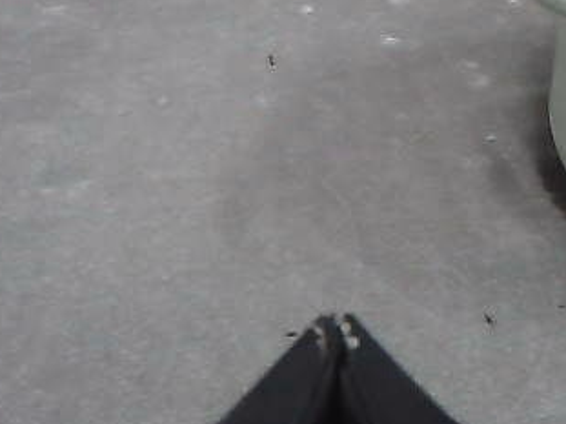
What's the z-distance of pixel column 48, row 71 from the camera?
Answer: 532 millimetres
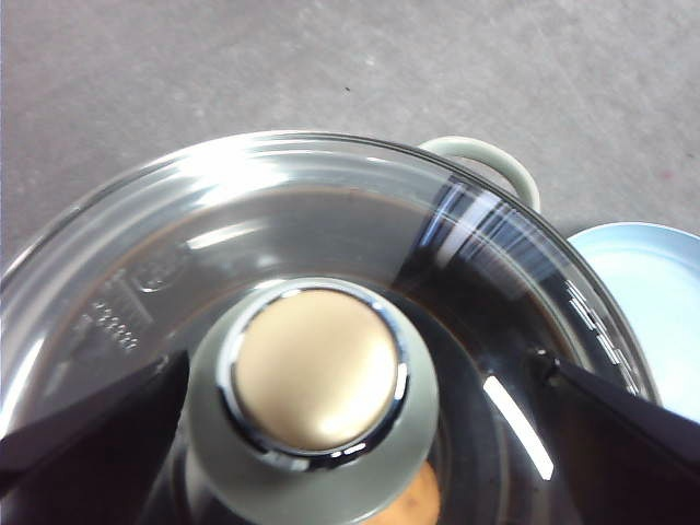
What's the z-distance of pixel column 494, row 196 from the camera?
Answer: 227 millimetres
